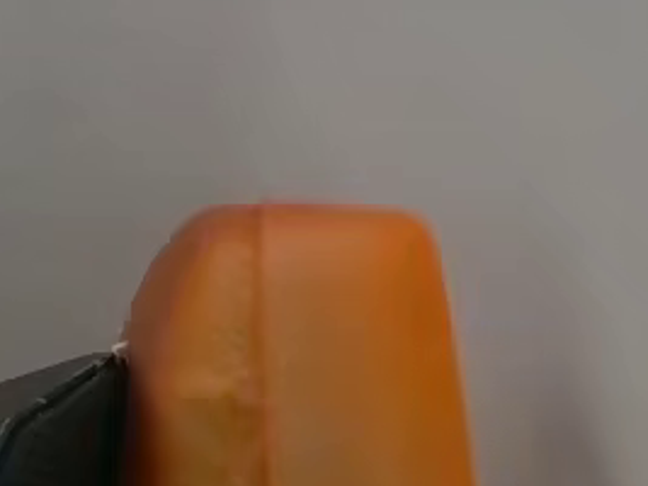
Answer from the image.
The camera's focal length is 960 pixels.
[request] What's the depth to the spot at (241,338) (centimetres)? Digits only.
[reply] 8.6
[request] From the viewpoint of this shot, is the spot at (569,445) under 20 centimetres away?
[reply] Yes.
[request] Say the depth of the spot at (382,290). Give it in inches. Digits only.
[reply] 3.8
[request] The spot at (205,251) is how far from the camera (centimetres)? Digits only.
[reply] 9.3
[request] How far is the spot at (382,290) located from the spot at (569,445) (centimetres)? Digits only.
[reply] 4.6
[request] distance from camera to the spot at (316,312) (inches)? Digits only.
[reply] 3.5
